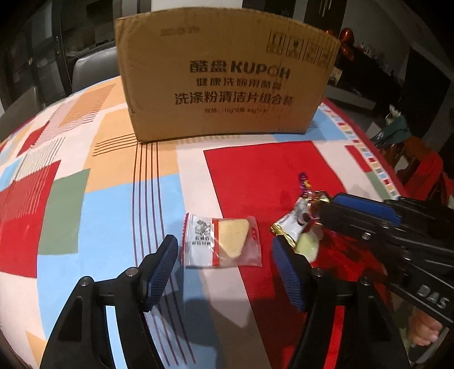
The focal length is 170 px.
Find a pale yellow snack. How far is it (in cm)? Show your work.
Position in the image: (232, 231)
Opposite edges: (218, 238), (245, 238)
Size in pixels = 245 − 218 = 27 px
Physical size ≈ 2.1 cm
Distance from the camera = focal length × physical size ÷ size in pixels = 170 × 2.1 ÷ 27 = 13.2 cm
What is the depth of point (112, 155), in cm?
17.9
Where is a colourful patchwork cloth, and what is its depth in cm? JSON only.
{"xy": [90, 200], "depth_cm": 14.3}
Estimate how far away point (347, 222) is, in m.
0.09
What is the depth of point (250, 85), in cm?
15.3
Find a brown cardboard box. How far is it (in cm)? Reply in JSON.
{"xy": [199, 71], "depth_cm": 13.1}
